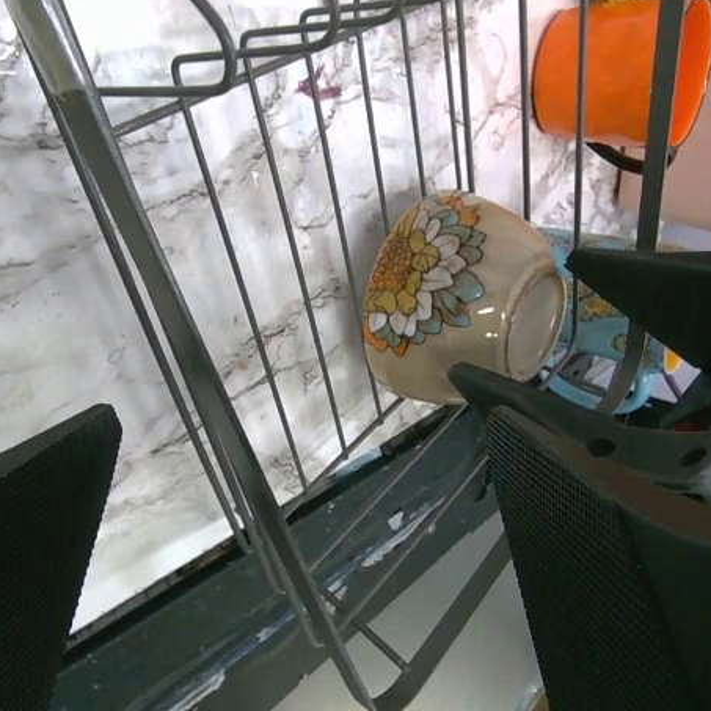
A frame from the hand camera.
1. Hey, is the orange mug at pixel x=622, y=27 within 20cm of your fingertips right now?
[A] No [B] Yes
[A] No
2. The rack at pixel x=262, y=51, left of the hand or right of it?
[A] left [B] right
[A] left
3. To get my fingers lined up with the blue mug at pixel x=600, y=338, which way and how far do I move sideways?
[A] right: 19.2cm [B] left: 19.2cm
[A] right: 19.2cm
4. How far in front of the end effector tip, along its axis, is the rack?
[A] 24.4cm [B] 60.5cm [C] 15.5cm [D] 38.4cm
[C] 15.5cm
